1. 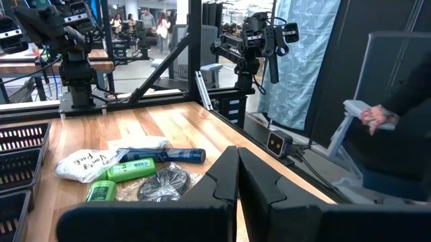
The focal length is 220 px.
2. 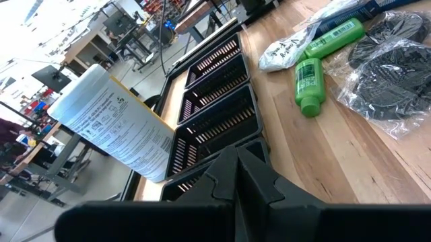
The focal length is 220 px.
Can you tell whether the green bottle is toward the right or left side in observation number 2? right
